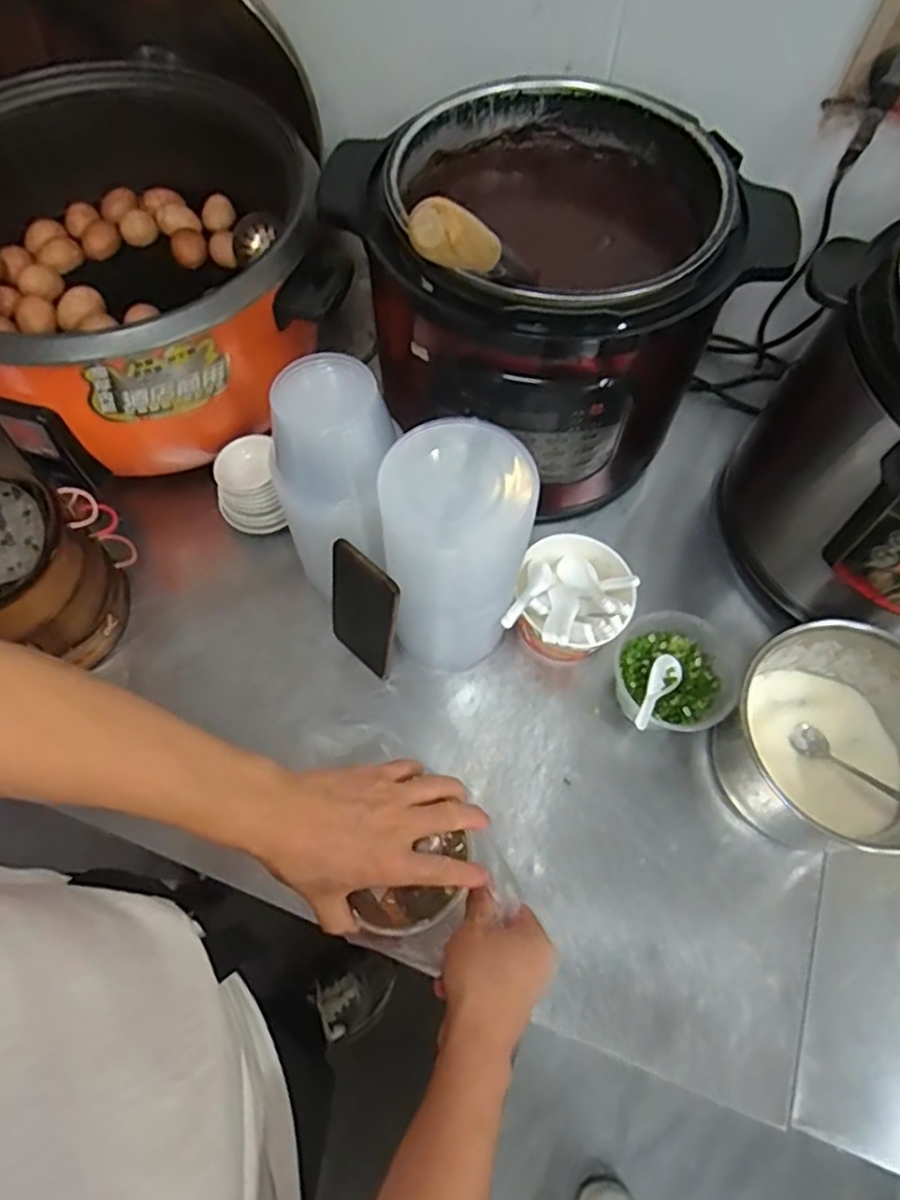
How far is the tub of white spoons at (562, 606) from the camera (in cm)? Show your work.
Endpoints: (594, 539), (553, 660)
Actual size: about 12.7 cm
Apparent size = sqrt((594 - 553)^2 + (660 - 539)^2) = 128 px
Focal length: about 690 px
Distance from the camera = focal length * actual size / apparent size = 690 * 12.7 / 128 = 68.5 cm
